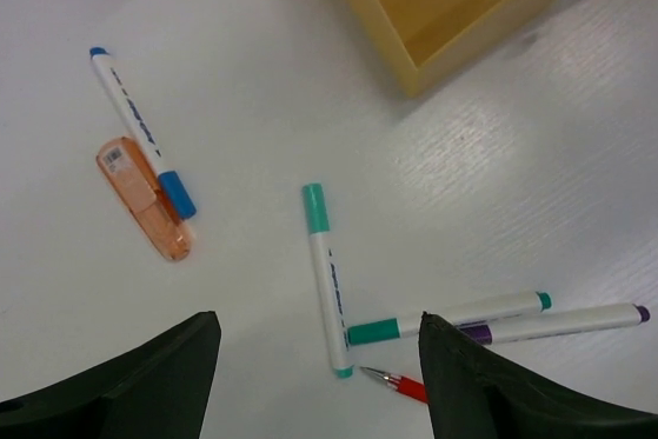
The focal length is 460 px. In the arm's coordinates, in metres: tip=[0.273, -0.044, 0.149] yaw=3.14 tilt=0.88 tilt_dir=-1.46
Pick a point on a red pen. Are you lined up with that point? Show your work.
Red pen: pixel (405, 385)
Spot straight below the gripper: (355, 297)
Gap right in the picture: about 0.030 m
Gap up in the picture: about -0.055 m
Picture right, in the arm's axes = (cos(yaw), sin(yaw)) = (cos(3.14), sin(3.14)) = (-1.000, 0.002)
Picture up, in the arm's axes = (-sin(yaw), cos(yaw)) = (-0.002, -1.000)
Move = gap right * picture right + gap up * picture up = 0.030 * (-1.000, 0.002) + (-0.055) * (-0.002, -1.000) = (-0.030, 0.055) m
Goal = tip + move = (0.273, -0.044) + (-0.030, 0.055) = (0.243, 0.011) m
Length of the move = sqrt((-0.030)^2 + 0.055^2) = 0.063 m
Lined up (within 0.02 m)? 0.063 >= 0.02, so no
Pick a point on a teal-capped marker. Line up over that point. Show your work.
Teal-capped marker: pixel (326, 273)
Spot straight below the gripper: (355, 297)
Gap right in the picture: about -0.017 m
Gap up in the picture: about 0.016 m
Picture right, in the arm's axes = (cos(yaw), sin(yaw)) = (cos(3.14), sin(3.14)) = (-1.000, 0.002)
Picture up, in the arm's axes = (-sin(yaw), cos(yaw)) = (-0.002, -1.000)
Move = gap right * picture right + gap up * picture up = -0.017 * (-1.000, 0.002) + 0.016 * (-0.002, -1.000) = (0.017, -0.016) m
Goal = tip + move = (0.273, -0.044) + (0.017, -0.016) = (0.290, -0.060) m
Length of the move = sqrt(0.017^2 + (-0.016)^2) = 0.023 m
Lined up already (within 0.02 m)? 0.023 >= 0.02, so no
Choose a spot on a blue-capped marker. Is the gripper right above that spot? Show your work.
Blue-capped marker: pixel (104, 66)
Spot straight below the gripper: (355, 297)
Gap right in the picture: about -0.157 m
Gap up in the picture: about 0.150 m
Picture right, in the arm's axes = (cos(yaw), sin(yaw)) = (cos(3.14), sin(3.14)) = (-1.000, 0.002)
Picture up, in the arm's axes = (-sin(yaw), cos(yaw)) = (-0.002, -1.000)
Move = gap right * picture right + gap up * picture up = -0.157 * (-1.000, 0.002) + 0.150 * (-0.002, -1.000) = (0.157, -0.150) m
Goal = tip + move = (0.273, -0.044) + (0.157, -0.150) = (0.430, -0.194) m
Length of the move = sqrt(0.157^2 + (-0.150)^2) = 0.217 m
Lined up (within 0.02 m)? 0.217 >= 0.02, so no
